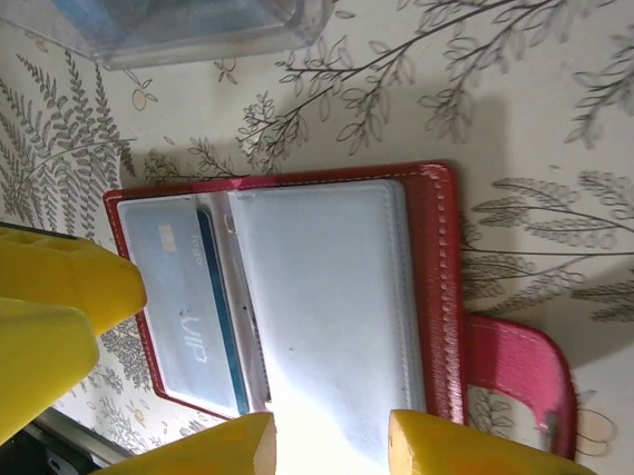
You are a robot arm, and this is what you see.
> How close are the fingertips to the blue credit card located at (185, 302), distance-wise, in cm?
10.5
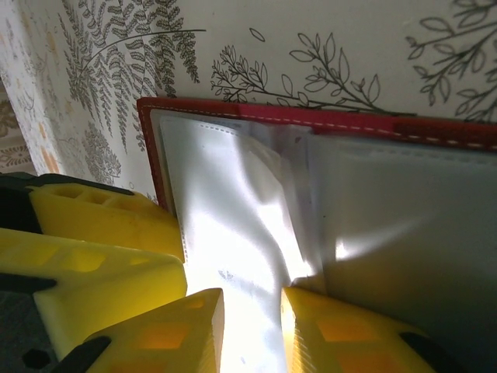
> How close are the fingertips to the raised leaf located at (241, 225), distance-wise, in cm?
2.4
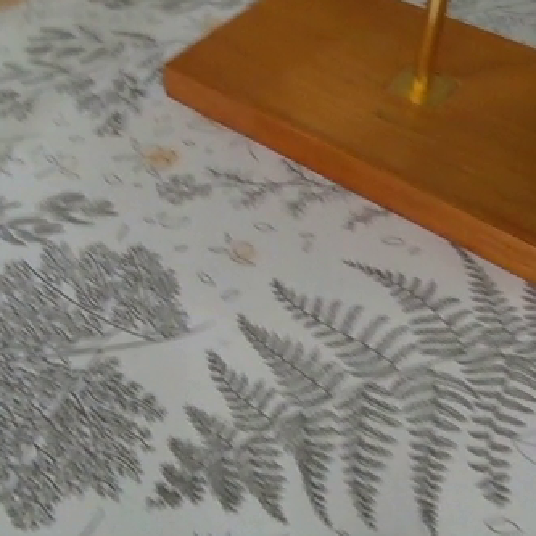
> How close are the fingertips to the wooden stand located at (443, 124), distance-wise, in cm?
20.9
